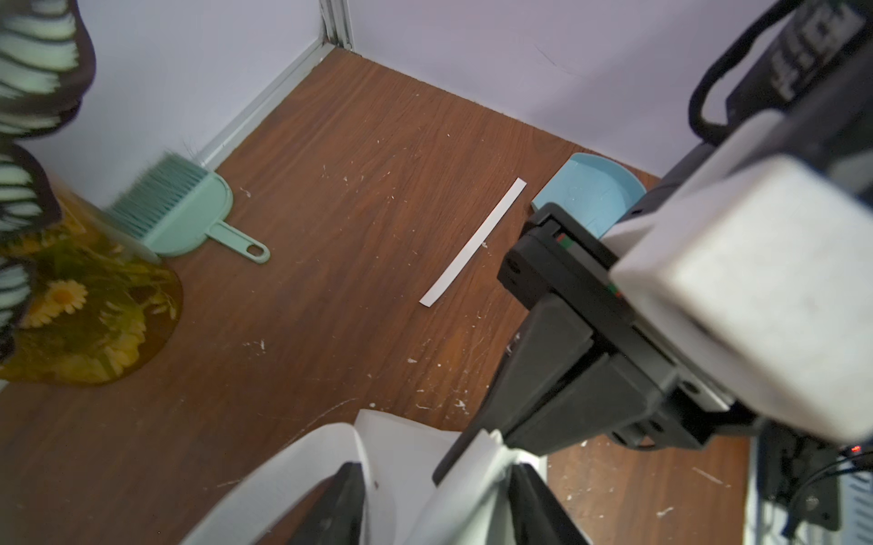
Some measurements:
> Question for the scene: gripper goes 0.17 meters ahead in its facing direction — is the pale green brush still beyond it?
Yes
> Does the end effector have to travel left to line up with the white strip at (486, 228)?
No
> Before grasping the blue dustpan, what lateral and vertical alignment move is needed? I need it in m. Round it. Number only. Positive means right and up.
[+0.22, +0.02]
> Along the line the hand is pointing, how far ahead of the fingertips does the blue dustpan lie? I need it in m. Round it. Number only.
0.39
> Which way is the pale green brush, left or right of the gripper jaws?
left
